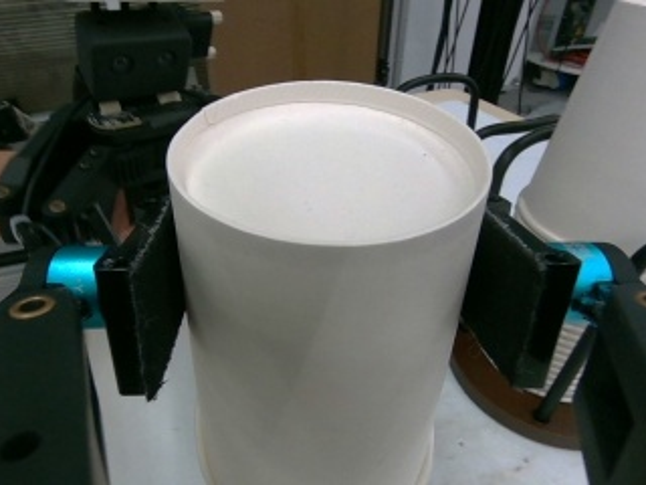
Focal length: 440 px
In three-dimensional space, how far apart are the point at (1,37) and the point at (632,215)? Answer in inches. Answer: roughly 93.2 in
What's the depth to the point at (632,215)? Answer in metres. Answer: roughly 0.178 m
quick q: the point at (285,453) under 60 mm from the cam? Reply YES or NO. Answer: NO
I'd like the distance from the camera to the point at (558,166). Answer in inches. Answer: roughly 7.8 in
